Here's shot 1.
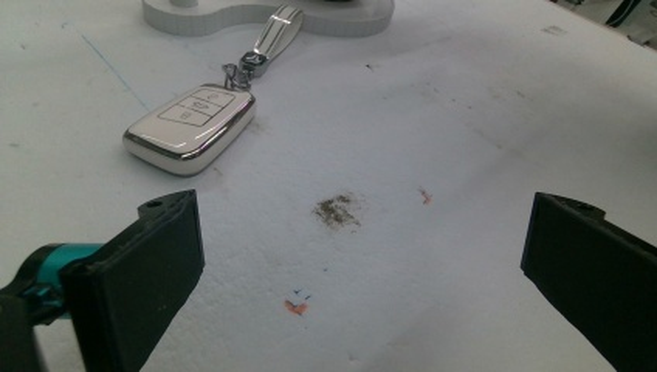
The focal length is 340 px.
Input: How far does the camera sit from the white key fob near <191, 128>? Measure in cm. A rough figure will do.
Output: 17
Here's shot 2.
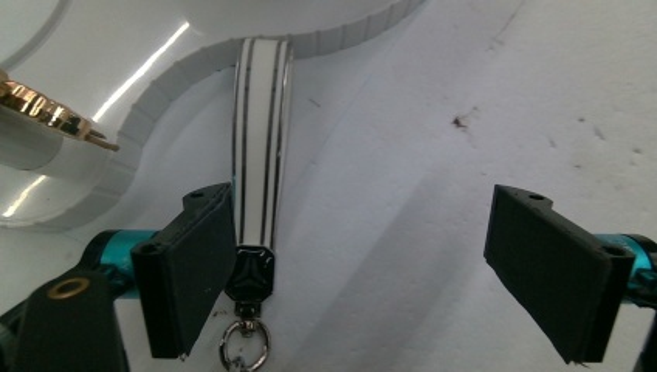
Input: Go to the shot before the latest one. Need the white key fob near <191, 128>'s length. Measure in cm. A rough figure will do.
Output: 7
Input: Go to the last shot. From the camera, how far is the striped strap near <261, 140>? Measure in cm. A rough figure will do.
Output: 11
